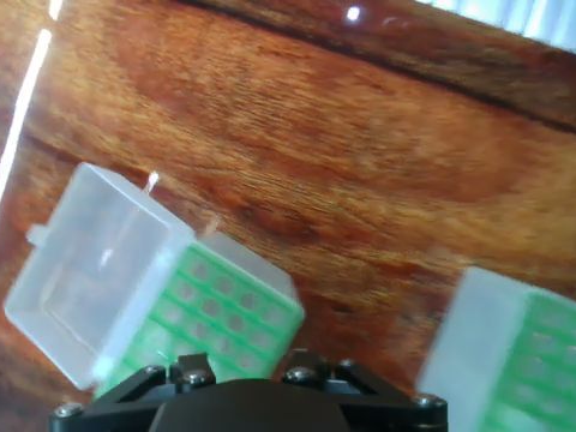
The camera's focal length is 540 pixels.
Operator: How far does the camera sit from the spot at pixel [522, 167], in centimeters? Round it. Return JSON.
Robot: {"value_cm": 47}
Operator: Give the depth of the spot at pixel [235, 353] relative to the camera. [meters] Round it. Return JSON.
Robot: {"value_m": 0.34}
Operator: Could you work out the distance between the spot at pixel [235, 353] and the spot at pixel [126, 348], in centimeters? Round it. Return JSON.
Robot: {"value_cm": 7}
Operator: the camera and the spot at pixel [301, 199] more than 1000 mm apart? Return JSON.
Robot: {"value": false}
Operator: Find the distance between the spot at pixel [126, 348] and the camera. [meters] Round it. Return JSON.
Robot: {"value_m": 0.34}
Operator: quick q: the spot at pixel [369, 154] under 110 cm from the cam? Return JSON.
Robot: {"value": true}
